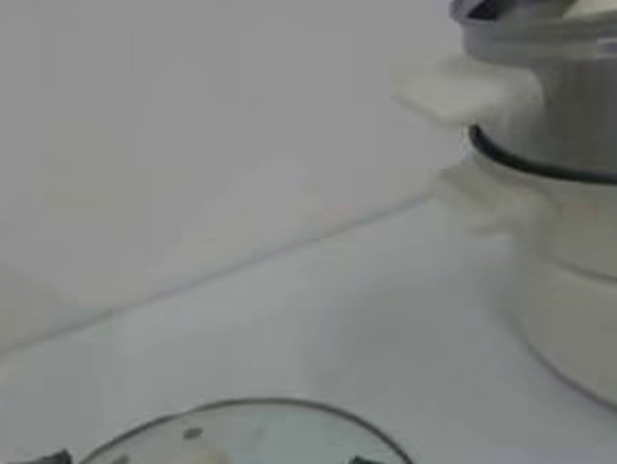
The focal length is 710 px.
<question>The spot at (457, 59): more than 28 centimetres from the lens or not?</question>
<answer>yes</answer>
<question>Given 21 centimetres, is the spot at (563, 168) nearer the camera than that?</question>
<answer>no</answer>
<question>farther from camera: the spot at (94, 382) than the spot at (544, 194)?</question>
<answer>yes</answer>
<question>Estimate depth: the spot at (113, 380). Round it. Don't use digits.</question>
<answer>fifty-nine centimetres</answer>
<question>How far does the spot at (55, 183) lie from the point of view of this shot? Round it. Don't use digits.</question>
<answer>sixty-six centimetres</answer>
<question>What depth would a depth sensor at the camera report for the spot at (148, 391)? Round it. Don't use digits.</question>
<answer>fifty-seven centimetres</answer>
